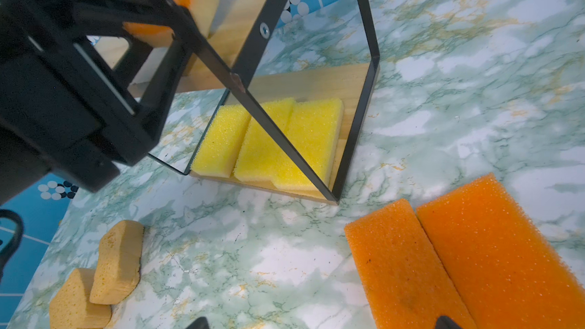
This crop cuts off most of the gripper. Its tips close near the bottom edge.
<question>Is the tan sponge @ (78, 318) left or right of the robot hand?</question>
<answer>left</answer>
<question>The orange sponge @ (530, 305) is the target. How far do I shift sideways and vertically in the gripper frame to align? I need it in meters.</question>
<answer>right by 0.142 m, down by 0.044 m</answer>
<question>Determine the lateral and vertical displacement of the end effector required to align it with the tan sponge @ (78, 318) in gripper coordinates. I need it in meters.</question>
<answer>left by 0.342 m, down by 0.201 m</answer>
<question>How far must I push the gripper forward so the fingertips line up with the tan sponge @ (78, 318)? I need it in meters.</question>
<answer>0.161 m</answer>
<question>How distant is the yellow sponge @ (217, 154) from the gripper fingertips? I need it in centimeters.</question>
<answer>30.9 cm</answer>
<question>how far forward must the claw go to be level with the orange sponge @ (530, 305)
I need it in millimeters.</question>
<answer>45 mm</answer>
